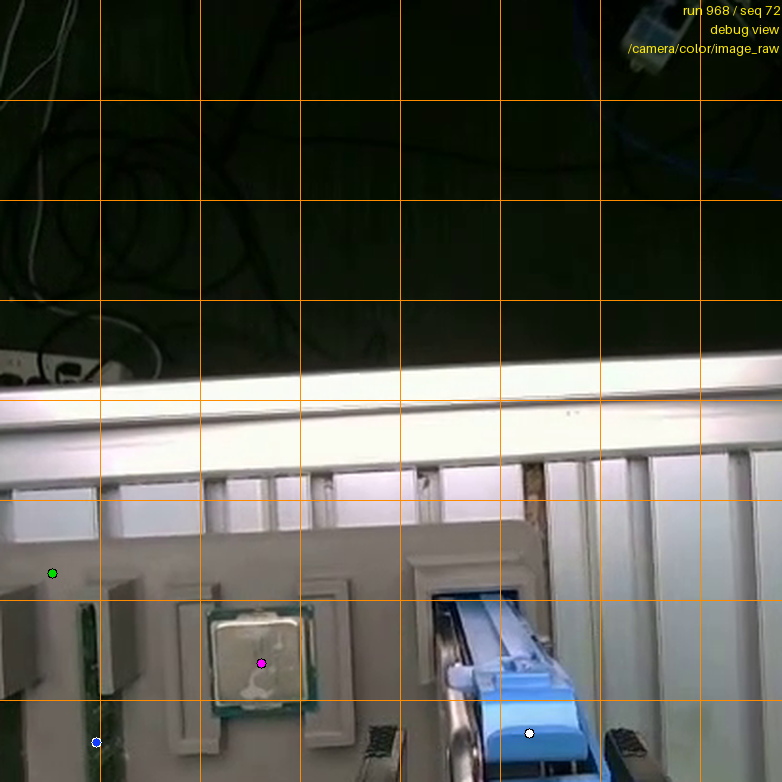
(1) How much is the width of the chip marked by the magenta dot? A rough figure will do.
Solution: 4 cm.
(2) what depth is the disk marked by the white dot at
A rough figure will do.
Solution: 13 cm.
